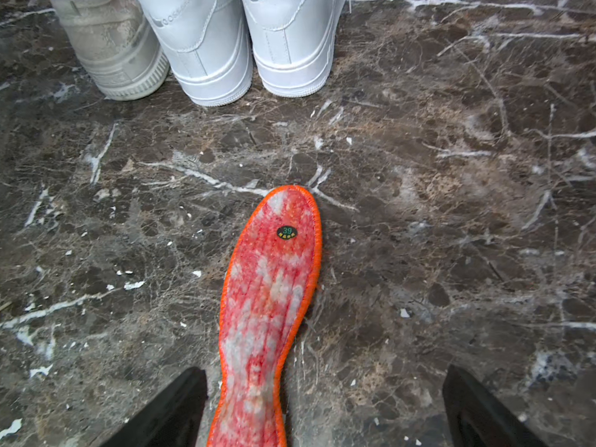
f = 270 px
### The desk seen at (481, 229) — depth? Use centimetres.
roughly 21.1 centimetres

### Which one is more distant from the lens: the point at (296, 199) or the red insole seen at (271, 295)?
the point at (296, 199)

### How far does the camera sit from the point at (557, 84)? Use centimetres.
roughly 24.2 centimetres

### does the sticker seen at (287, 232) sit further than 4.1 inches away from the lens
yes

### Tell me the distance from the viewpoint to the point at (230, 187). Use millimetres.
roughly 268 millimetres

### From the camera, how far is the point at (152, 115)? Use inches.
roughly 12.5 inches

